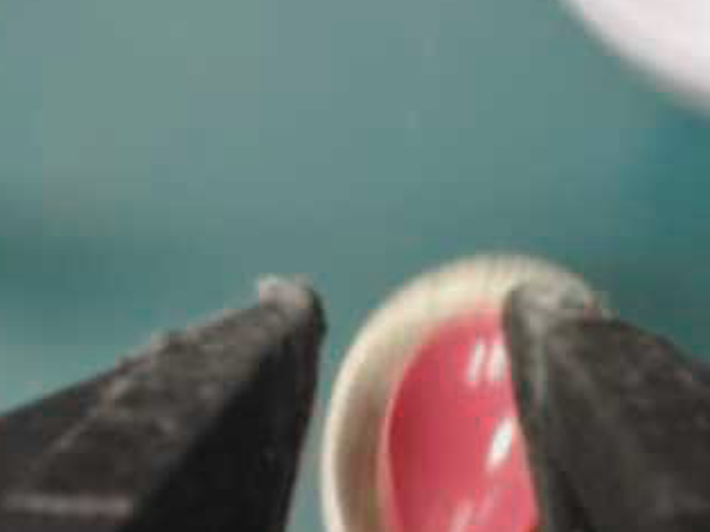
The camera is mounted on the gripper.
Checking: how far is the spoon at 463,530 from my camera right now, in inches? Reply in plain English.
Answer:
The estimated depth of the spoon at 463,530 from the camera is 10.9 inches.
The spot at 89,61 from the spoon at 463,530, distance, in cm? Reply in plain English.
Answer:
As the crow flies, the spot at 89,61 to the spoon at 463,530 is 22.8 centimeters.
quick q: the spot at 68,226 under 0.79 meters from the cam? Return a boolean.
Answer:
true
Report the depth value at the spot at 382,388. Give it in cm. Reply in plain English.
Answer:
The estimated depth of the spot at 382,388 from the camera is 31.1 centimeters.
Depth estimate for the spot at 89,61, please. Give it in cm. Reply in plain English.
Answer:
In this image, the depth of the spot at 89,61 is roughly 44.8 centimeters.
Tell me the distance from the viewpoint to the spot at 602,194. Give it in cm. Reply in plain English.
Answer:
The camera is separated from the spot at 602,194 by 36.2 centimeters.
